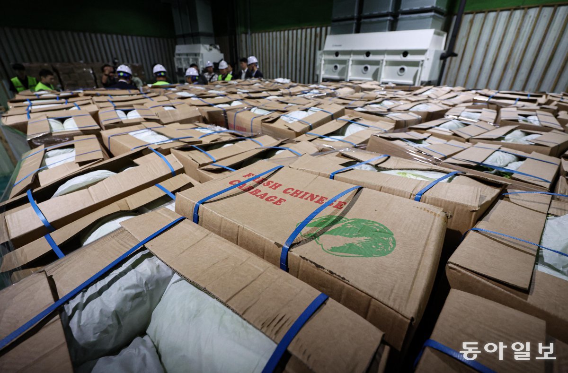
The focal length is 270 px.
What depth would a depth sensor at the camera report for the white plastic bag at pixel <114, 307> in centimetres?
46
